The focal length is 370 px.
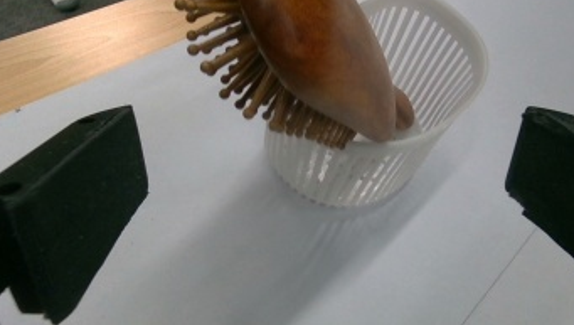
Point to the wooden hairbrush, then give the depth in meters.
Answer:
(308, 44), 0.079 meters

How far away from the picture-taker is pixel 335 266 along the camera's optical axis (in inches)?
9.05

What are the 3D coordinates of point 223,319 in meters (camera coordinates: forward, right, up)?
(0.208, -0.036, -0.088)

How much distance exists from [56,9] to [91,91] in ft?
3.87

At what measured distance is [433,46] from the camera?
0.24 meters

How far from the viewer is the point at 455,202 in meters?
0.26

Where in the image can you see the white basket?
[416,160]

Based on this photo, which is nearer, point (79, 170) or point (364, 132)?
point (79, 170)

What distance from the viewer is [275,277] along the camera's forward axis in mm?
223

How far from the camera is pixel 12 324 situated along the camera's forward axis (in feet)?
0.65

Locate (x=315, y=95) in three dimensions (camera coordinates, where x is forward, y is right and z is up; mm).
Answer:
(90, 7, 17)

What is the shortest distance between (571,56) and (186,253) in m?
0.42

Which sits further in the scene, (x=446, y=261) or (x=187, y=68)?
(x=187, y=68)

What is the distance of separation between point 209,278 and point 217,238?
0.081 ft

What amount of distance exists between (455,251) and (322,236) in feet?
0.30

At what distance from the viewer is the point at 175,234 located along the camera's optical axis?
0.23 m

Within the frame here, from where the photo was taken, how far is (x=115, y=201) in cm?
7.8

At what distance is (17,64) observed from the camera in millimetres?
310

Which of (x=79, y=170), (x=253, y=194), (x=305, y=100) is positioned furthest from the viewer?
(x=253, y=194)
